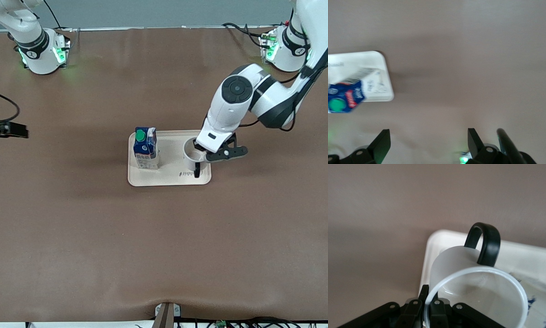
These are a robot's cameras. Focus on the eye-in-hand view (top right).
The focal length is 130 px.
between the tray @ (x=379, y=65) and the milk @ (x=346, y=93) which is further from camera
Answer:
The tray lies farther out.
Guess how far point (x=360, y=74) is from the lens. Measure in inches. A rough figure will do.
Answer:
Depth: 19 in.
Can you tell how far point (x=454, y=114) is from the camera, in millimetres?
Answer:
Approximately 580 mm.
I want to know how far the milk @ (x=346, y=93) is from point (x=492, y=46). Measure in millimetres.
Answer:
Roughly 479 mm.
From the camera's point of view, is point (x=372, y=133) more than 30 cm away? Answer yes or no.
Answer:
yes
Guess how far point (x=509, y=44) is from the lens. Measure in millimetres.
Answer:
It's about 435 mm away.
